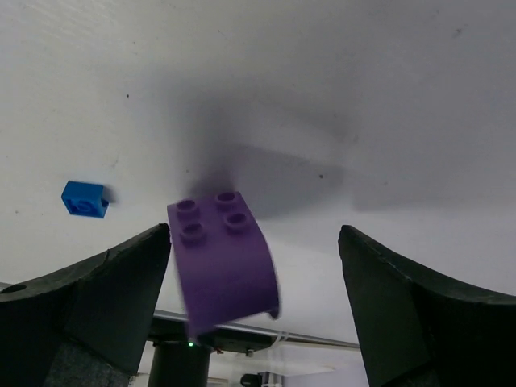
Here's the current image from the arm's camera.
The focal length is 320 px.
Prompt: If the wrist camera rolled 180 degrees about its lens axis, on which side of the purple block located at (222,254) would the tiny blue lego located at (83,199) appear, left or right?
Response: right

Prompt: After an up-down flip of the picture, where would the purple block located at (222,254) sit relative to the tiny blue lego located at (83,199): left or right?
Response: right

